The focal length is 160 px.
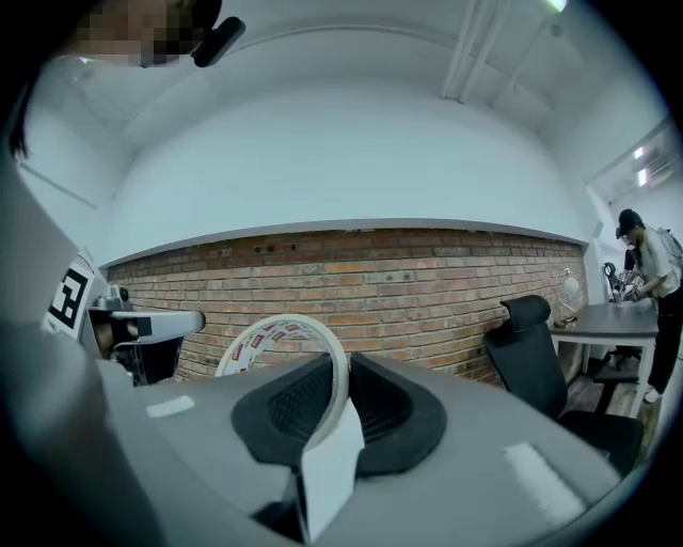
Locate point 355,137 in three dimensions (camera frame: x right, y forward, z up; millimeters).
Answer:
(83, 756, 772)

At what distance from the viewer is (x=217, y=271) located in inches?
30.68

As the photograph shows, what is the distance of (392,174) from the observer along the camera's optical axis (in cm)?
69.9

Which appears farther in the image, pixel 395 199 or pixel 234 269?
pixel 234 269

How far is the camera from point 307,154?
736 mm

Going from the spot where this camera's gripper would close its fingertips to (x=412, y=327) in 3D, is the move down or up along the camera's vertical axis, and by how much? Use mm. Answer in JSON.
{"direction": "down", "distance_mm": 201}

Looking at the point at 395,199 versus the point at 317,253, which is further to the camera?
the point at 317,253

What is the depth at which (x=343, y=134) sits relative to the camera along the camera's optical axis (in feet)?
2.502

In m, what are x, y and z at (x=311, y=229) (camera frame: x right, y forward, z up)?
(-0.140, 0.725, 0.204)

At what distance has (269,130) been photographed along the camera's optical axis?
2.607 feet

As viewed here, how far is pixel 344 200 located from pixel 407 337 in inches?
26.93

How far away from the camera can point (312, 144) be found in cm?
75.1

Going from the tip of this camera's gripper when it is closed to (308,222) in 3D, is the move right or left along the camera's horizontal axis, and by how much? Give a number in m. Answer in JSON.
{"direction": "left", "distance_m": 0.132}

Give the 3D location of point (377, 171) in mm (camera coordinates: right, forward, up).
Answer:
(176, 704, 498)

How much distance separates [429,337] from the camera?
68.6 centimetres

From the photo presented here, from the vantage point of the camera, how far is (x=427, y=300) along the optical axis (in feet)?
2.366

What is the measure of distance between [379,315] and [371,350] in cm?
16.5

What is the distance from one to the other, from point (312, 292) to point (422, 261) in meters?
0.562

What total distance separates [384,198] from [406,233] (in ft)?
0.730

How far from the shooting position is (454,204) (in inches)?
26.17

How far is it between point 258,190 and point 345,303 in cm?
70.0

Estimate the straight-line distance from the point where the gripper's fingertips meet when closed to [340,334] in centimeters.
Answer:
63.8

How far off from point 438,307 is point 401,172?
2.268 ft

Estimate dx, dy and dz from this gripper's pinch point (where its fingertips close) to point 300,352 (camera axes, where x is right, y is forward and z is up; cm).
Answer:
(-18.2, 58.5, -31.2)
